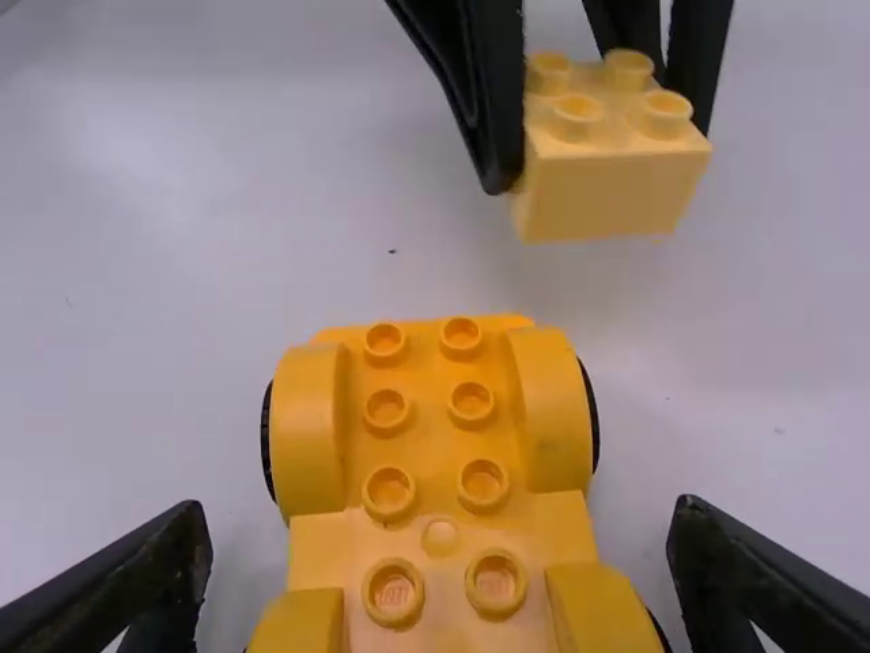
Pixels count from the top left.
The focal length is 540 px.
From the jaws, how far left or right is the paler yellow block seen at <617, 155>, in centimetres?
=> right 3.0
Tell me how far the end effector's fingertips are from the black wheel seen at <267, 404>. I need it in centimetres.
=> 3.9
How far away along the pointing direction is the paler yellow block seen at <617, 155> from the gripper fingertips, in centimetres?
=> 2.5
How far do you have to raise or lower the gripper, in its own frame, to point straight at the paler yellow block seen at <617, 155>, in centimetres?
=> up 6.0
